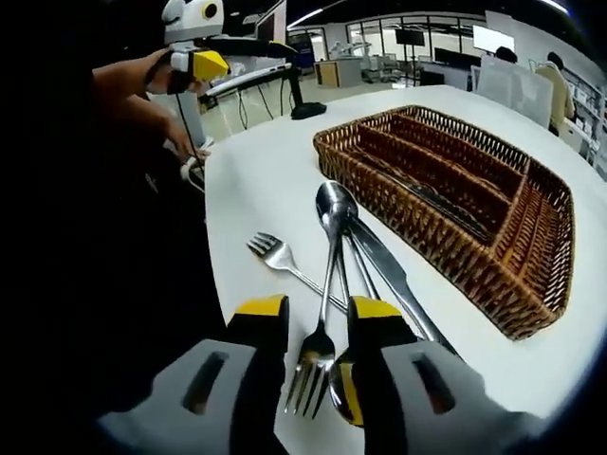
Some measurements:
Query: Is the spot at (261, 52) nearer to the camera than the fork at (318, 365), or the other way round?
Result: the fork at (318, 365)
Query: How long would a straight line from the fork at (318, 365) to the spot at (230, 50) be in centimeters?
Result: roughly 37.6 centimetres
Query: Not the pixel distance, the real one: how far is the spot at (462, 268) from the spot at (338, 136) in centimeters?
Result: roughly 24.5 centimetres
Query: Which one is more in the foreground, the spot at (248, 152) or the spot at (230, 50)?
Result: the spot at (230, 50)
